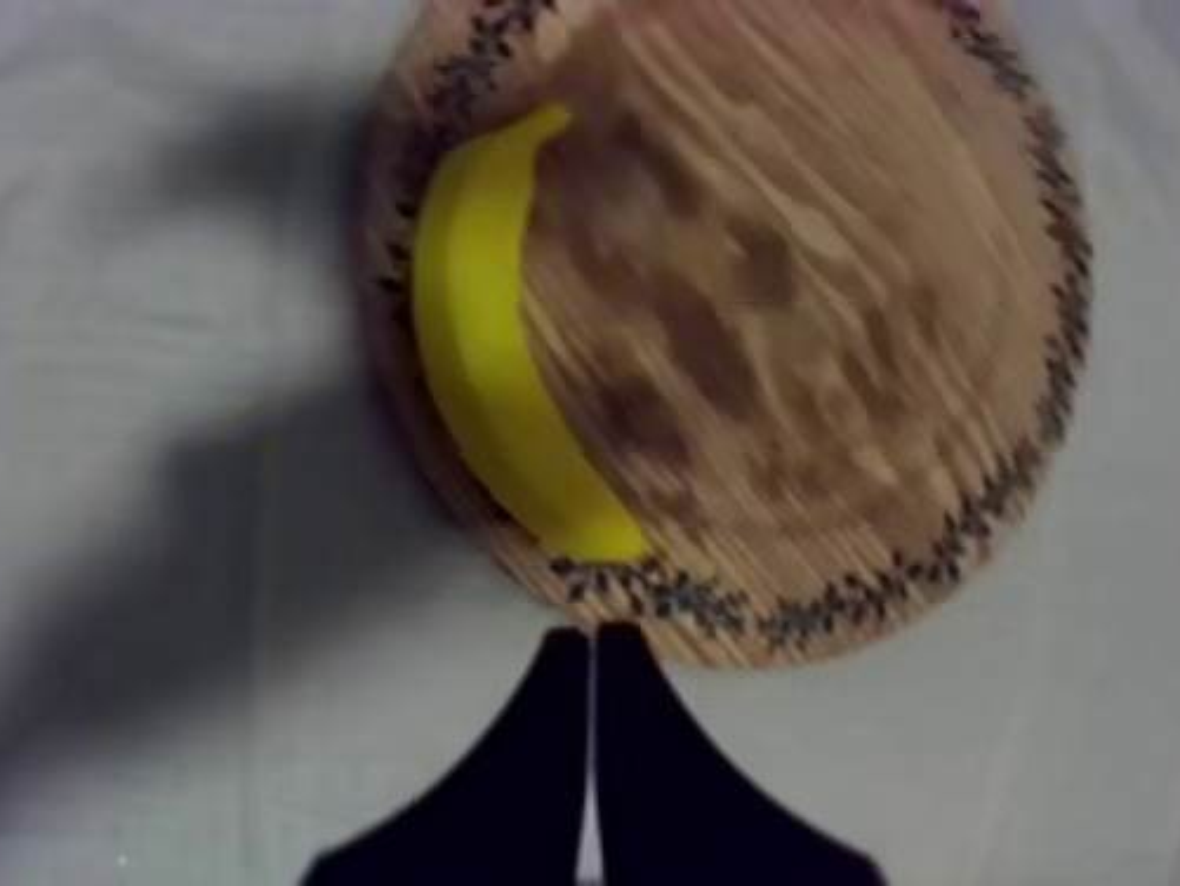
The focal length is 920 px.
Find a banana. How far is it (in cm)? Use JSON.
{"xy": [491, 354], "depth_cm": 25.0}
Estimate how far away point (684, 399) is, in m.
0.31
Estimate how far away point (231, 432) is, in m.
0.27
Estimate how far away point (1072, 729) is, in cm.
40.3
